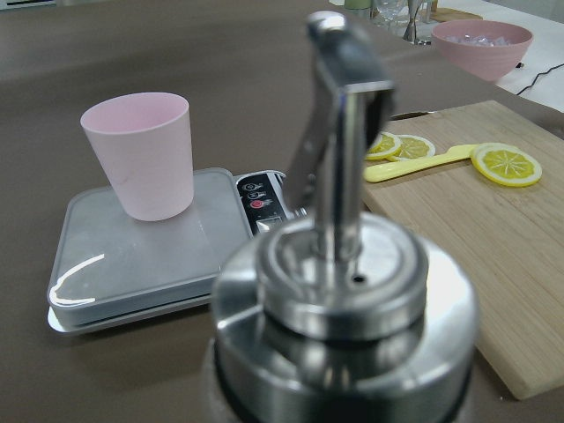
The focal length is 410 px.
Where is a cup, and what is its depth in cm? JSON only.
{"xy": [137, 132], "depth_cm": 26.8}
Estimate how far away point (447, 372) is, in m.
0.107
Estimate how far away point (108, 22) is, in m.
1.025
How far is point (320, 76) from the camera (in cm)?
10.0
